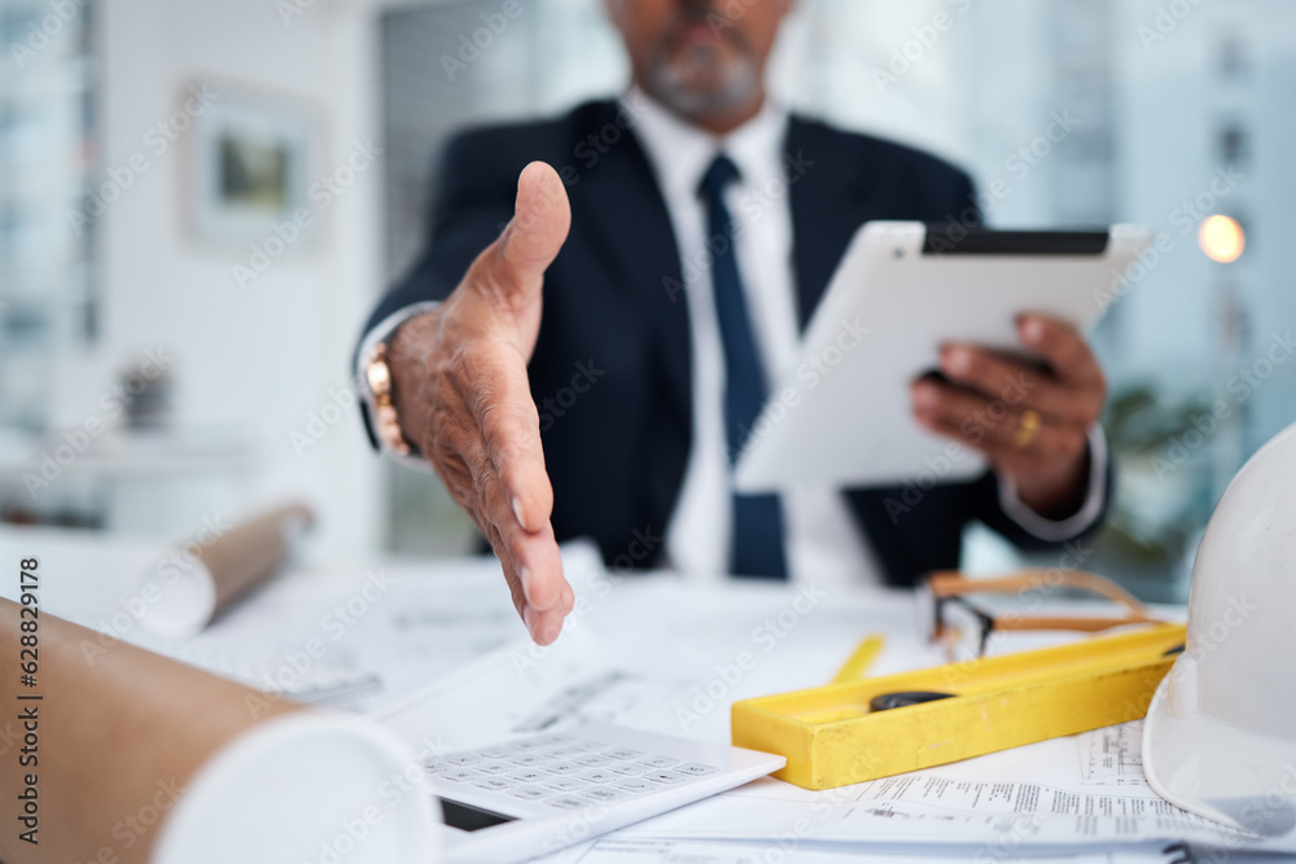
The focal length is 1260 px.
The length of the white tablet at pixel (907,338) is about 10.4 inches.
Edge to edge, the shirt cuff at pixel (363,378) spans 3.0 inches.
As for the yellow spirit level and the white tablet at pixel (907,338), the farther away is the white tablet.
